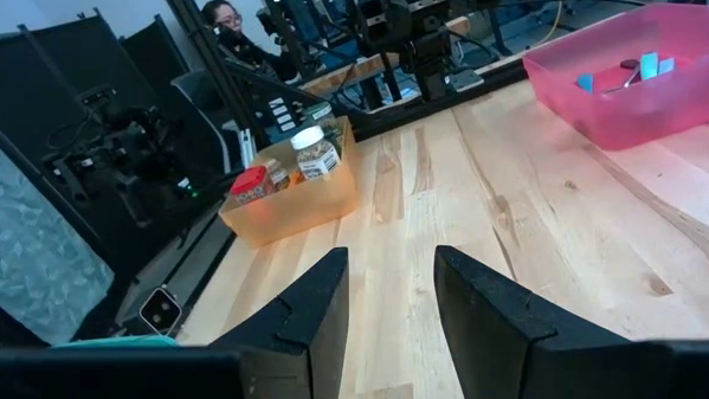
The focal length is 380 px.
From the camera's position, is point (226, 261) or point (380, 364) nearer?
point (380, 364)

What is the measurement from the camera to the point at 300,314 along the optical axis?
6.8 cm

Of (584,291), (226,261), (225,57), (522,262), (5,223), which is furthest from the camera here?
(5,223)

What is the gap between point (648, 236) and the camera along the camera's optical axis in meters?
0.304

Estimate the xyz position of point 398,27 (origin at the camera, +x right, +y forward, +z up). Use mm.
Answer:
(60, 526, 234)

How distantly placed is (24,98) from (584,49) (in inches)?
108.21

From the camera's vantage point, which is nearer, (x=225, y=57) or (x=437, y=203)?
(x=437, y=203)

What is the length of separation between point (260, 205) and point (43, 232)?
7.254 ft

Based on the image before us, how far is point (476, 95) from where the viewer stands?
0.711 m

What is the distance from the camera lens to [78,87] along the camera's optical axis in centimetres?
254.8

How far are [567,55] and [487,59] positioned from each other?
266mm

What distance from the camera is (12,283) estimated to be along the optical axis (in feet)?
6.071

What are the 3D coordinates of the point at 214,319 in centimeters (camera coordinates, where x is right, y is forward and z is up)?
(-15.9, 44.2, -13.6)

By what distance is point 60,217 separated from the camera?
223.0 centimetres

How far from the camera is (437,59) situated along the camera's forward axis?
2.215ft

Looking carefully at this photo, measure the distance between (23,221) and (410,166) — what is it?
2300mm

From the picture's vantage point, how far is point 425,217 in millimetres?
451

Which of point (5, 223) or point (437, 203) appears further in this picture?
point (5, 223)

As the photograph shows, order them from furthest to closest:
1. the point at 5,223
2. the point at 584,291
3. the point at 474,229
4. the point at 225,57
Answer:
the point at 5,223 → the point at 225,57 → the point at 474,229 → the point at 584,291

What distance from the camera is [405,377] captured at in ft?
0.959

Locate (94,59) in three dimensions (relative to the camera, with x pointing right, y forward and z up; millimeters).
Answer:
(-1831, 2765, 983)

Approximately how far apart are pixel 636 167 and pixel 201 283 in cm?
52.6

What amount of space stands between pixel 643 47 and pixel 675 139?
270 mm
